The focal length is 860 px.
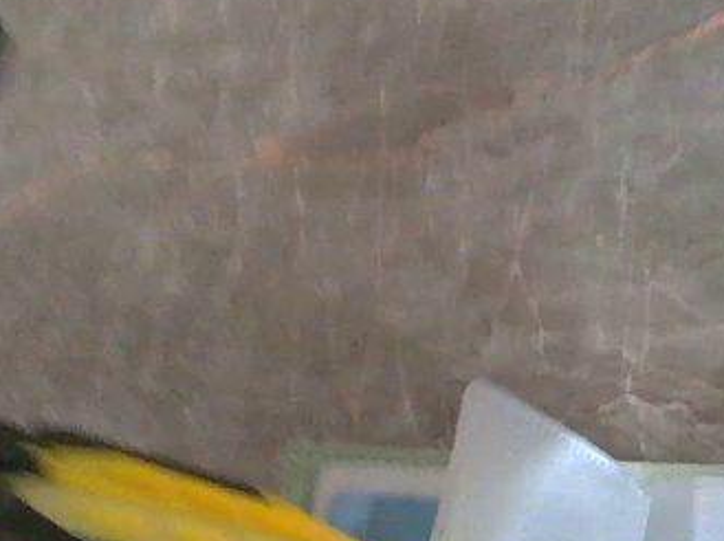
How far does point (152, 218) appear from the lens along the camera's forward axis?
250mm

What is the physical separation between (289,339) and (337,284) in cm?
1.7

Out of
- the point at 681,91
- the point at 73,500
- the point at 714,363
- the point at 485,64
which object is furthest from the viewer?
the point at 485,64

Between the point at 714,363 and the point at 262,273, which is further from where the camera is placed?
the point at 262,273

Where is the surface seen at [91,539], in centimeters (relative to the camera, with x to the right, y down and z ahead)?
(-3.1, 3.2, 10.2)

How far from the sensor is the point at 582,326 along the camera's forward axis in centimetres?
16.5

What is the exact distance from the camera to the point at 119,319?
24.0 centimetres

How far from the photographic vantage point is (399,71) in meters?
0.221

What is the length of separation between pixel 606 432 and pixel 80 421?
5.60 inches

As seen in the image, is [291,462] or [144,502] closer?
[144,502]

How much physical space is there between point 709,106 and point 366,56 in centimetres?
9.4

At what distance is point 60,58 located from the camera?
31.0 cm

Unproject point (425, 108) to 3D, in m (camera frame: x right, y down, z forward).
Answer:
(0.016, -0.039, 0.211)

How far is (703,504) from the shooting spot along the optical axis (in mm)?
135

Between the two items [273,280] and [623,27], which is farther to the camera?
[273,280]

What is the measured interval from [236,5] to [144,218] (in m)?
0.071

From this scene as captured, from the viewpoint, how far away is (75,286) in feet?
0.838

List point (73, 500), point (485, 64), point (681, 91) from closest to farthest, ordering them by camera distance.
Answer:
point (73, 500)
point (681, 91)
point (485, 64)

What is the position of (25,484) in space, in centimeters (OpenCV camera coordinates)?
(-4.4, 2.8, 11.6)

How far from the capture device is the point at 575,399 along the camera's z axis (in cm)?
16.0

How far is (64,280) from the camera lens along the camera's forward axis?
0.853ft

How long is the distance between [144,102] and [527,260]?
0.480 feet

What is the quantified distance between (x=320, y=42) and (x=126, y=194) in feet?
0.235
